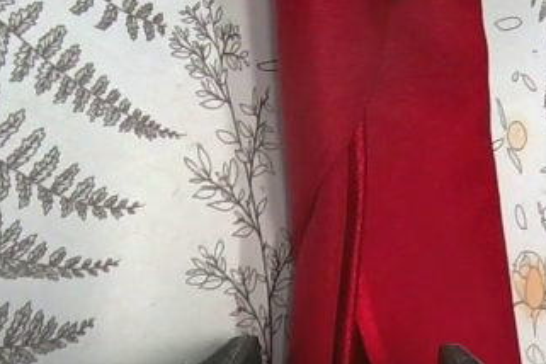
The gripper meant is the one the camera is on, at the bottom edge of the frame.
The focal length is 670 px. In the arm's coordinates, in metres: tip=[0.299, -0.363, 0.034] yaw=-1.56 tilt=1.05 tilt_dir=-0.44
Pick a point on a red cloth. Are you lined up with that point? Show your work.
Red cloth: at (385, 82)
Going straight down, the gripper lands at: (338, 356)
Error right in the picture: about 0.019 m
Error up in the picture: about 0.067 m
Picture right, in the arm's axes = (cos(yaw), sin(yaw)) = (cos(-1.56), sin(-1.56)) = (0.011, -1.000)
Picture up, in the arm's axes = (-sin(yaw), cos(yaw)) = (1.000, 0.011)
Move = error right * picture right + error up * picture up = 0.019 * (0.011, -1.000) + 0.067 * (1.000, 0.011) = (0.067, -0.018) m
Target = tip + move = (0.299, -0.363) + (0.067, -0.018) = (0.366, -0.381) m
Length of the move = sqrt(0.067^2 + (-0.018)^2) = 0.069 m
Lined up (within 0.02 m)? 0.069 >= 0.02, so no
